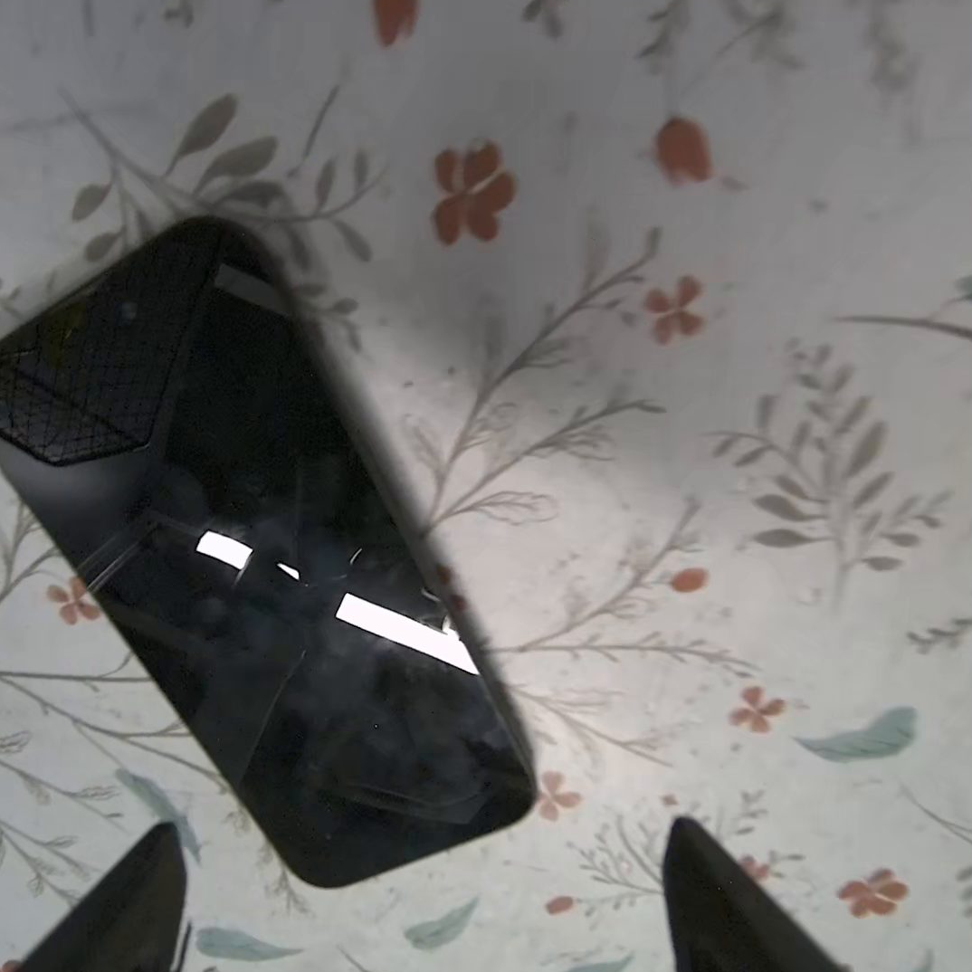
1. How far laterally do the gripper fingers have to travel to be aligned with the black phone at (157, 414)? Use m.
0.052 to the left
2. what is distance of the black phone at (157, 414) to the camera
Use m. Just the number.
0.121
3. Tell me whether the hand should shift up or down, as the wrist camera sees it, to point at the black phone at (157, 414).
up
